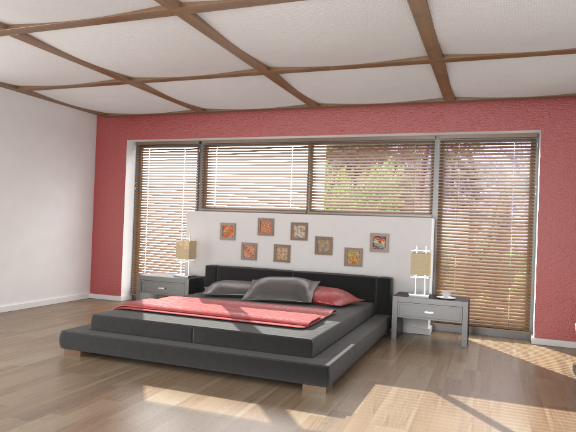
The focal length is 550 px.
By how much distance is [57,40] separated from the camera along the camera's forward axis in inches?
158

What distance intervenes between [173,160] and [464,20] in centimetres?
458

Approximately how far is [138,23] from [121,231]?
4.00m

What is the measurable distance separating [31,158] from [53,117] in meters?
0.63

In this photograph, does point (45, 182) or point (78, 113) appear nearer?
point (45, 182)

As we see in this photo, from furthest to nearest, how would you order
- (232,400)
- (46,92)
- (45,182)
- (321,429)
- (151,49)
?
(45,182) → (46,92) → (151,49) → (232,400) → (321,429)

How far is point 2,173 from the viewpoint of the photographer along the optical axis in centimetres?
593

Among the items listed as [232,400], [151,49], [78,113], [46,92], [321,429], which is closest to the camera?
[321,429]

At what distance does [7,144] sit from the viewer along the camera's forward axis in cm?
599

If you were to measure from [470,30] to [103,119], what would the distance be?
5248mm

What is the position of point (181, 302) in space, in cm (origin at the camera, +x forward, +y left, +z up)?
(479, 93, -76)

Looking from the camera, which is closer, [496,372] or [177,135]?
[496,372]

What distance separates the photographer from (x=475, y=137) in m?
5.81

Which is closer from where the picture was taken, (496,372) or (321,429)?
(321,429)

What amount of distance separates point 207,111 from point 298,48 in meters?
2.74

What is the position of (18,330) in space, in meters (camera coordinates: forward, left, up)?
(5.07, 2.50, -1.07)

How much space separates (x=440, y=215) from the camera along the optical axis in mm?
5946

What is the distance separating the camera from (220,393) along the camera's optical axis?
3.45 m

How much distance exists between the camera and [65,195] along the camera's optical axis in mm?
6821

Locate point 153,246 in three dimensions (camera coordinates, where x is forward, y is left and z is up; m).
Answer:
(7.25, 1.79, -0.41)

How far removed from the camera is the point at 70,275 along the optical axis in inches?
273

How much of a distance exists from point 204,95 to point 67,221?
2.73 metres

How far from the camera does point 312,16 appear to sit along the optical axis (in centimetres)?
334
